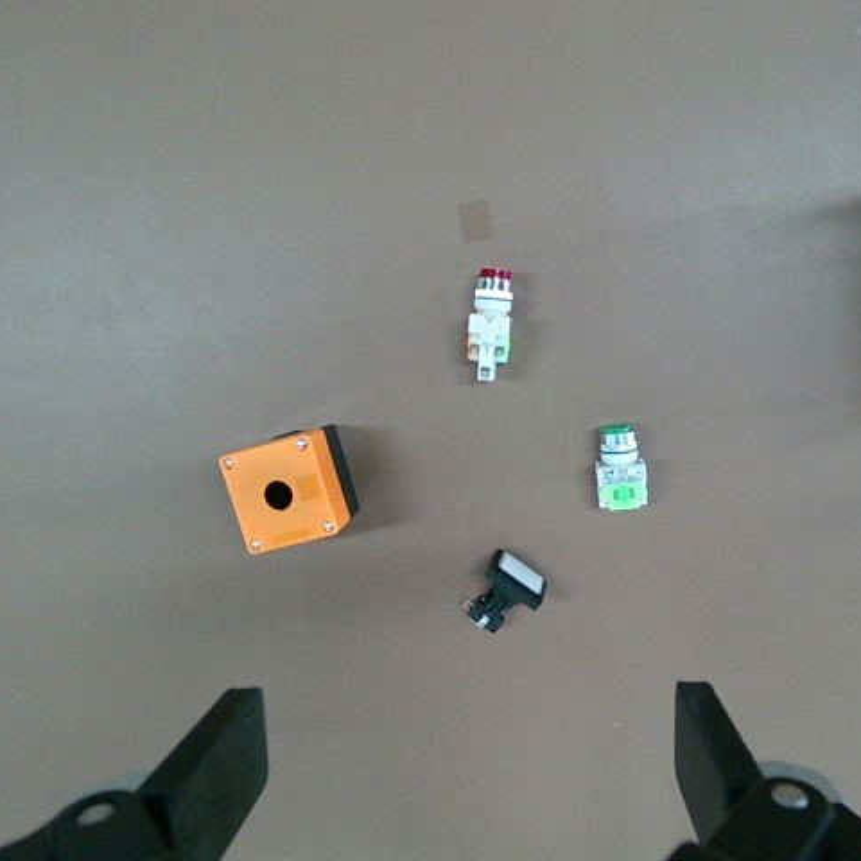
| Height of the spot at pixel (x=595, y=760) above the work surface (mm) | 0 |
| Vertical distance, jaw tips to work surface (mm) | 397 |
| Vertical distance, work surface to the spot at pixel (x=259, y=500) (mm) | 64 |
